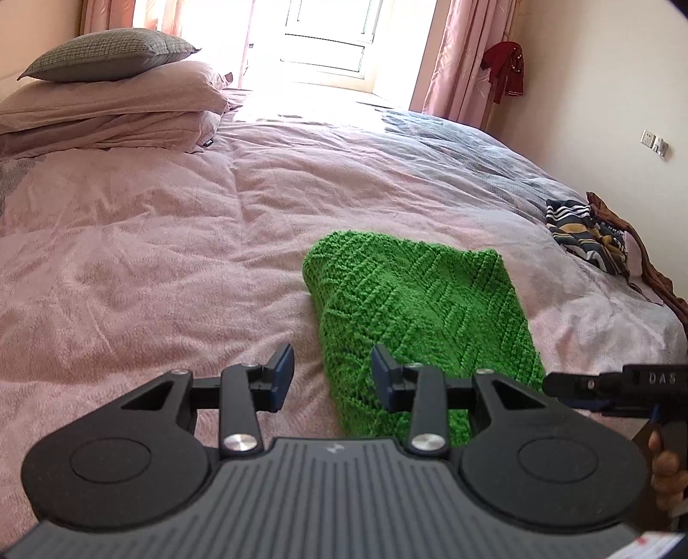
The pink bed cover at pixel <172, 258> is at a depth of 31.1 cm.
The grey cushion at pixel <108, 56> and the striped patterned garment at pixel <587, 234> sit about 117.4 cm from each other.
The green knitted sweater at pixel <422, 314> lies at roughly 22.1 cm from the camera.
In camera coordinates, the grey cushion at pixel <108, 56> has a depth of 46.0 cm.
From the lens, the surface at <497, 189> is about 71.7 cm away.
